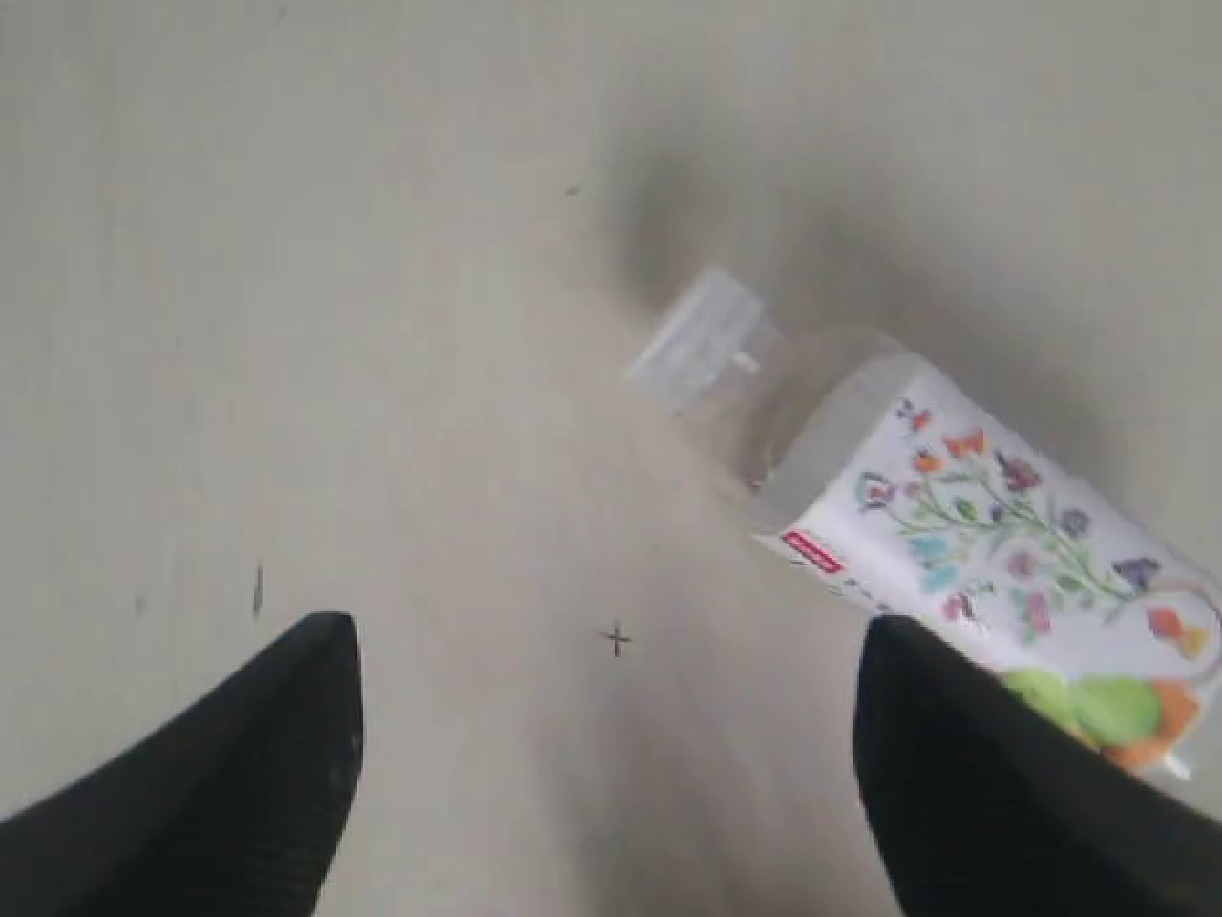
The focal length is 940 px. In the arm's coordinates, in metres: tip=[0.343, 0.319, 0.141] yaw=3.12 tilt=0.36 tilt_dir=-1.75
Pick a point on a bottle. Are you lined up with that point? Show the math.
Bottle: at (955, 509)
Going straight down, the gripper lands at: (569, 533)
Gap right in the picture ≈ 0.093 m
Gap up in the picture ≈ 0.014 m
Picture right, in the arm's axes = (cos(yaw), sin(yaw)) = (cos(3.12), sin(3.12)) = (-1.000, 0.022)
Picture up, in the arm's axes = (-sin(yaw), cos(yaw)) = (-0.022, -1.000)
Move = gap right · picture right + gap up · picture up = 0.093 · (-1.000, 0.022) + 0.014 · (-0.022, -1.000) = (-0.093, -0.012) m
New position = tip + move = (0.343, 0.319) + (-0.093, -0.012) = (0.250, 0.307) m
Distance to move = √((-0.093)² + (-0.012)²) = 0.094 m
Lined up (within 0.02 m)? 0.094 ≥ 0.02, so no
